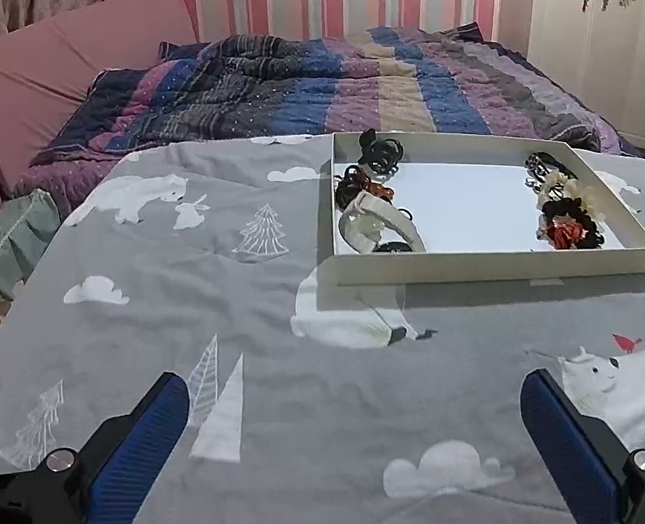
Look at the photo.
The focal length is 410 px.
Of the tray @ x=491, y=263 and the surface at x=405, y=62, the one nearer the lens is the tray @ x=491, y=263.
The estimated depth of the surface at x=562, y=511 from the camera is 180 mm.
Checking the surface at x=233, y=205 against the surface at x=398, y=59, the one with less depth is the surface at x=233, y=205.
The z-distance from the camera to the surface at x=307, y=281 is 345 mm.
